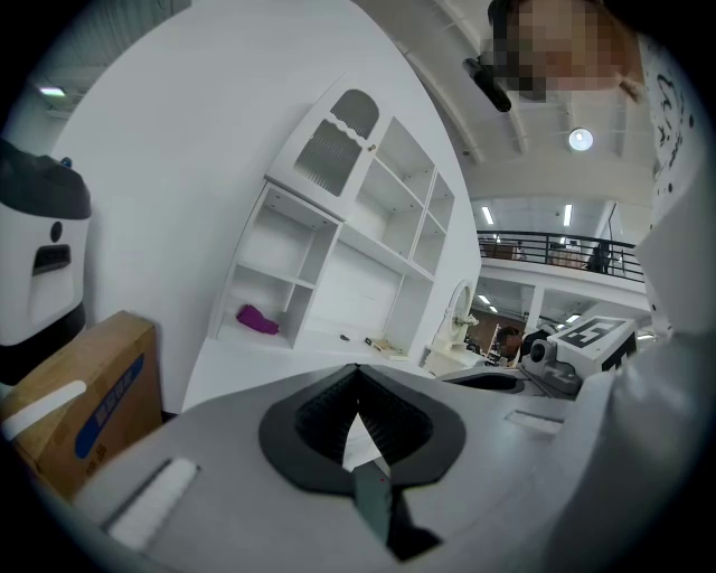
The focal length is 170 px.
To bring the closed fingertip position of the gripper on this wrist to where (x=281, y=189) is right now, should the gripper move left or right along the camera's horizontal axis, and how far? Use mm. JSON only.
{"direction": "left", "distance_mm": 230}

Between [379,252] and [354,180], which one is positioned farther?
[379,252]

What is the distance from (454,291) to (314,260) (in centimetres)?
167.3

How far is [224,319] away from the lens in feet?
1.719

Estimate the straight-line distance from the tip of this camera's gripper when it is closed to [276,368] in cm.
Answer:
42.7

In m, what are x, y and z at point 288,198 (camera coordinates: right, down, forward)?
(-0.211, -0.260, 0.467)

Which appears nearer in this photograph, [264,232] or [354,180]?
[354,180]

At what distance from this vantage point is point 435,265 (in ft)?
3.189

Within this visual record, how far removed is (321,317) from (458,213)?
5.471 feet

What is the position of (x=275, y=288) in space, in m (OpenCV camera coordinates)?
(-0.357, 0.023, 0.702)

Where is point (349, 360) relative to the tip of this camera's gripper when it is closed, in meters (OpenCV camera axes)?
(-0.037, 0.266, 0.542)

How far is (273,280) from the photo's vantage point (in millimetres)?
692

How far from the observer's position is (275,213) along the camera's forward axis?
2.102 feet

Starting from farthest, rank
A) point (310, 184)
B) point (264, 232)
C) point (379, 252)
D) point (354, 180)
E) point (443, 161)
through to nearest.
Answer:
point (443, 161)
point (379, 252)
point (264, 232)
point (354, 180)
point (310, 184)

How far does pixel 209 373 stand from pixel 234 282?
41.8 centimetres

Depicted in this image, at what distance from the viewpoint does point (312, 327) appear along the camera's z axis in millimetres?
822

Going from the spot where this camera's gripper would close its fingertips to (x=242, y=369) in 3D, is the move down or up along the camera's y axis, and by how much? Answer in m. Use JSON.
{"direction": "down", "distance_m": 0.162}

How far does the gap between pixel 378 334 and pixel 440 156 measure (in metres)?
1.630

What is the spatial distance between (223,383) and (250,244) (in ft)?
1.731

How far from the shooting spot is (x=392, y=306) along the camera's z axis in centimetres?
114.5

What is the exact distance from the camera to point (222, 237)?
53.7cm

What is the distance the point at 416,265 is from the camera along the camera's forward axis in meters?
0.837

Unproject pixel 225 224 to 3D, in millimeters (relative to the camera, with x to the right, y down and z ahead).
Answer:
(-506, -227, 535)

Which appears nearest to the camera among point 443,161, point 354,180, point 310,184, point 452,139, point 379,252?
point 310,184

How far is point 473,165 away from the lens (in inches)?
147.95

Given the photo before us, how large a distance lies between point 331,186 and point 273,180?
0.186 meters

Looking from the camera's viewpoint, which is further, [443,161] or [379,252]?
[443,161]
